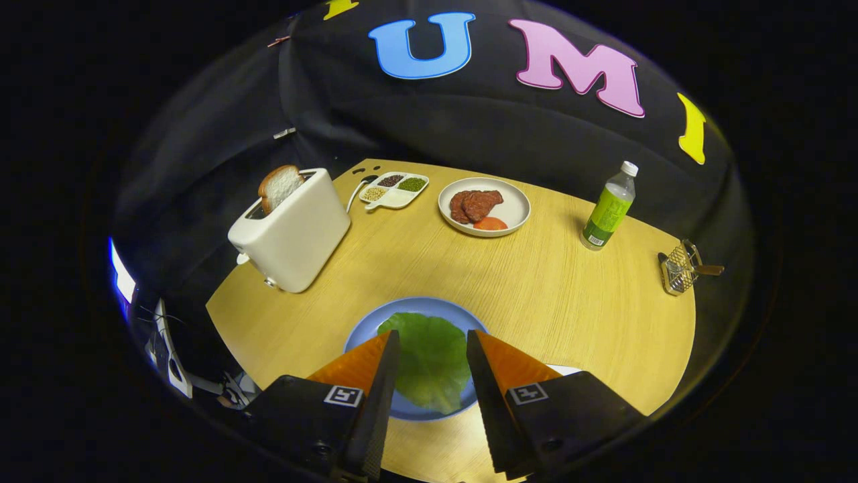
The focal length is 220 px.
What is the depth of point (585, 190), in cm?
51.3
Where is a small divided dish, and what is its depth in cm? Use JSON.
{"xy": [397, 196], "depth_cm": 51.6}
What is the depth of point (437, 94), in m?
0.466
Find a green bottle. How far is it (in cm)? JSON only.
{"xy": [618, 193], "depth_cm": 26.8}
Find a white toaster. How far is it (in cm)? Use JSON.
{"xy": [287, 240], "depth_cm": 29.8}
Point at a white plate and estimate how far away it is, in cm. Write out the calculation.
Position in the image: (511, 212)
Edges: (438, 200), (529, 213)
Apparent size = √((529 − 438)² + (213 − 200)²) = 92 px
True size ≈ 20.7 cm
Distance = focal length × true size ÷ apparent size = 220 × 20.7 ÷ 92 = 49.5 cm
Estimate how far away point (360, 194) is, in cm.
54.0
